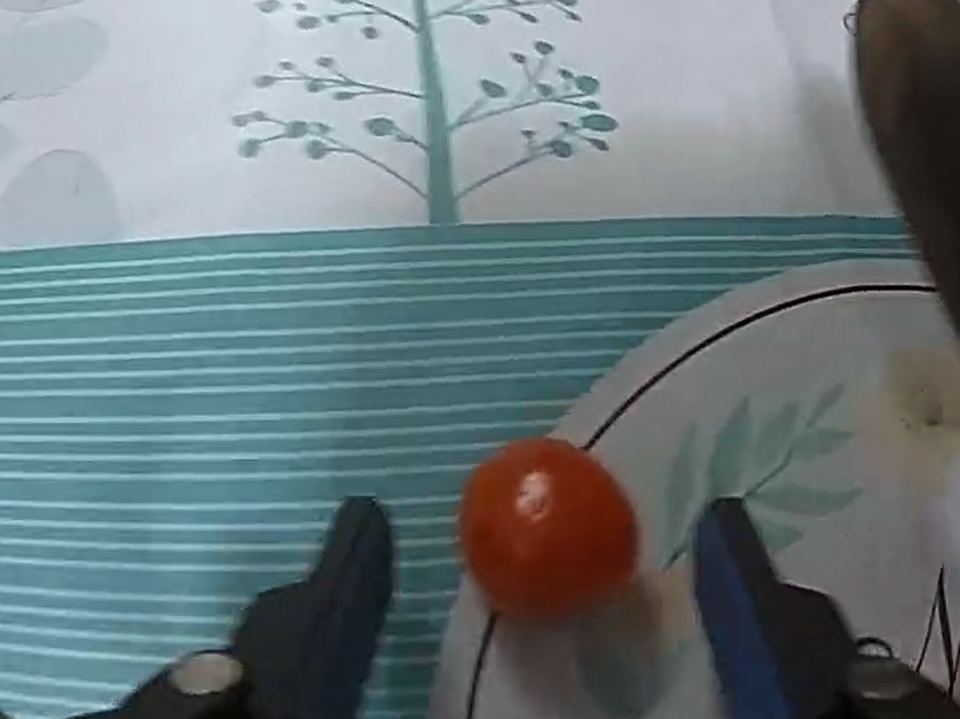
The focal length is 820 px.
Question: Checking: how far is the red tomato at (547,520) from my camera right now? A rough figure will do.
Answer: About 0.12 metres from the camera.

Question: For a two-finger grasp, how wide is the red tomato at (547,520)? A rough figure will do.
Answer: 0.03 metres

